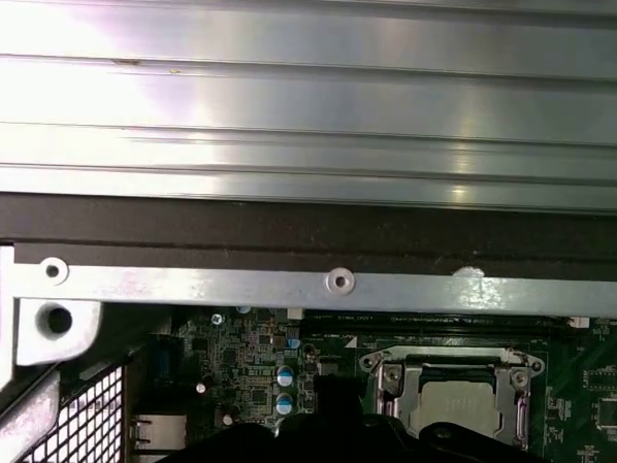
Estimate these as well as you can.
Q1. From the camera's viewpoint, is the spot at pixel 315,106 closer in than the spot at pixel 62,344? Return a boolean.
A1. False

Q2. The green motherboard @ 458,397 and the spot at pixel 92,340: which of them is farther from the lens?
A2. The green motherboard @ 458,397.

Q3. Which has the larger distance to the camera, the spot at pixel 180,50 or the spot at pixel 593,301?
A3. The spot at pixel 180,50.

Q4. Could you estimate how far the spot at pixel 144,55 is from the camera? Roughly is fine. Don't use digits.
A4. Two hundred thirty-nine millimetres.

